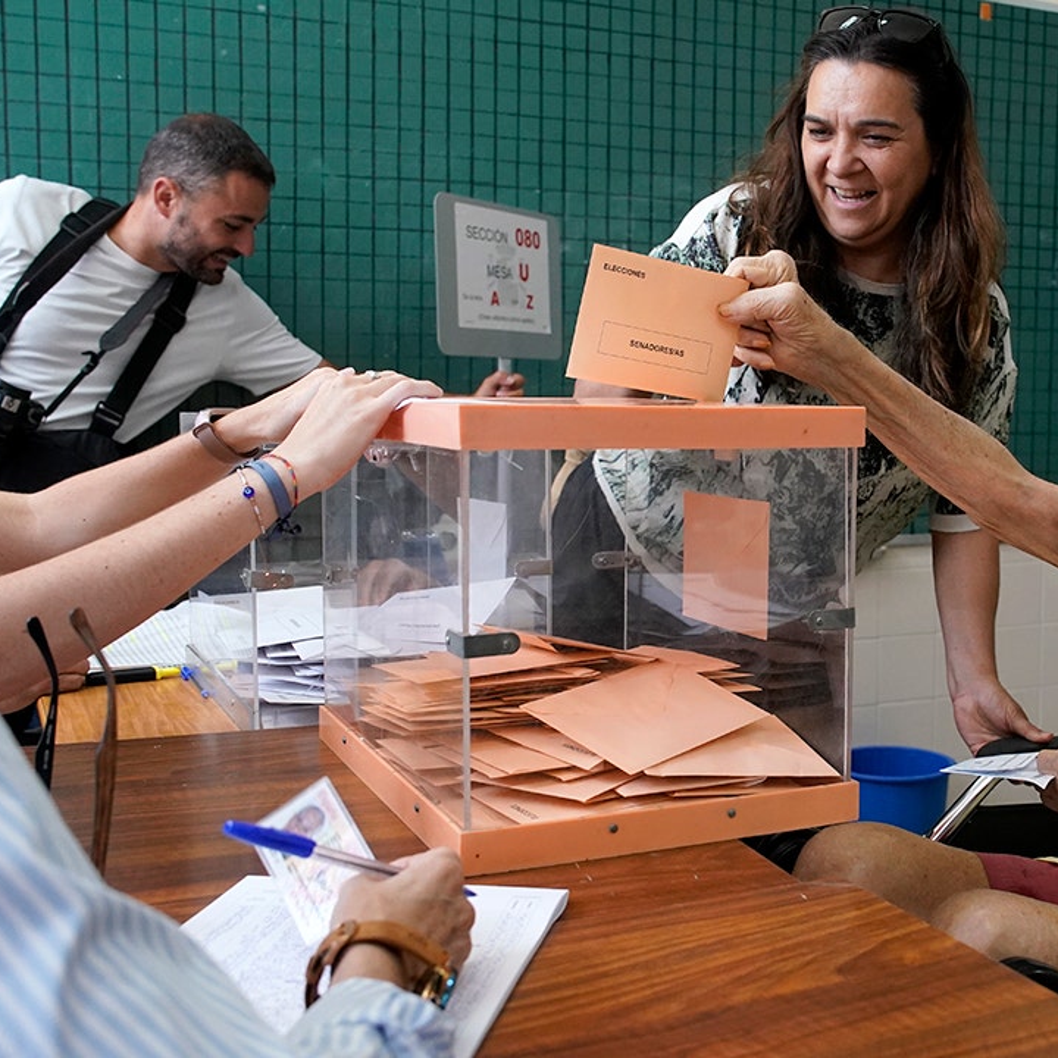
[request] what length is the blue pen at (306, 848)
[reply] 14.3 cm or so.
[request] Width of the transparent ballot box at (594, 622) please.
[reply] 39.9 cm
[request] Let me know the length of the brown leather bracelet at (391, 944).
[reply] close to 7.4 cm
[request] Please compare the orange ballot envelope at (654, 326) and the blue pen at (306, 848) and say which is nearer to the camera.
[reply] The blue pen is the nearer one.
[request] Is the white paper on table at (284, 955) or the brown leather bracelet at (391, 944) the nearer one?
[reply] Pretty sure it's the brown leather bracelet.
[request] Quick check: width of the blue pen at (306, 848)?
[reply] 0.9 cm, roughly.
